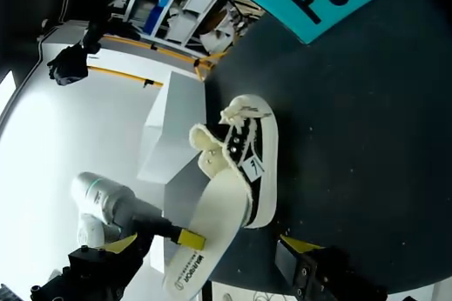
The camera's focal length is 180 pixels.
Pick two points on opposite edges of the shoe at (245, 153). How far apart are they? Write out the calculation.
True size ≈ 17.1 cm
Edge pixels: (221, 117), (276, 199)
Size in pixels = sqrt((276 - 221)^2 + (199 - 117)^2) = 99 px
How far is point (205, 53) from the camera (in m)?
2.274
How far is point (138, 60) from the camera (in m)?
1.845
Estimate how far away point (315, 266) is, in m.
0.060
